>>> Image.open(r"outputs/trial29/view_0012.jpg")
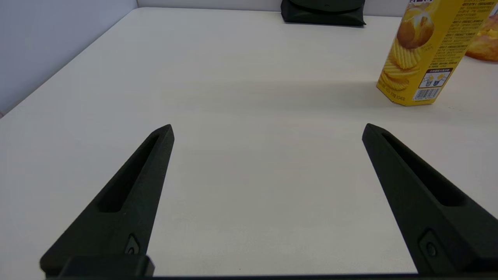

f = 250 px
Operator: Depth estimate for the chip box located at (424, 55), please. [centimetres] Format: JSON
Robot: {"value_cm": 26.7}
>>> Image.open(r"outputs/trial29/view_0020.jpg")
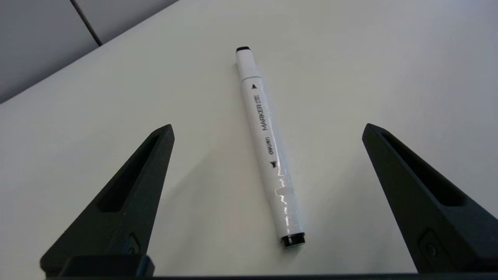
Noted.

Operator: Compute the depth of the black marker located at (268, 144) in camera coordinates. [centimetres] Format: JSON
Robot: {"value_cm": 15.7}
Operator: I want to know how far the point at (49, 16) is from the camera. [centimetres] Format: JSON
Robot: {"value_cm": 19.2}
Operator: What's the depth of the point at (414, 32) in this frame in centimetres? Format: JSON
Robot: {"value_cm": 23.1}
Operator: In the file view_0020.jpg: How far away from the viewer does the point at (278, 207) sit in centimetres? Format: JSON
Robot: {"value_cm": 14.1}
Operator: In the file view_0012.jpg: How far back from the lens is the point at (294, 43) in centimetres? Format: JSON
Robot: {"value_cm": 44.6}
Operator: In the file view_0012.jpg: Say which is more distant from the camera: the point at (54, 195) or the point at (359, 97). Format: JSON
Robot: {"value": "point at (359, 97)"}
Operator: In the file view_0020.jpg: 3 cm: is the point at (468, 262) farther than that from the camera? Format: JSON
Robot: {"value": true}
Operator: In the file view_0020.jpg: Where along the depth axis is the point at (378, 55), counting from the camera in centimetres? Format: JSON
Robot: {"value_cm": 21.6}
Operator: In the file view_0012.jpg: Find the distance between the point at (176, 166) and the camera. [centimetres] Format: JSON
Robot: {"value_cm": 23.0}
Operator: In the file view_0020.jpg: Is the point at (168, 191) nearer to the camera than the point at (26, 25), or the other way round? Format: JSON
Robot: {"value": "point at (168, 191)"}
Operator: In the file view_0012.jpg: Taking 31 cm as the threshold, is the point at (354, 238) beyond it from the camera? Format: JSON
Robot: {"value": false}
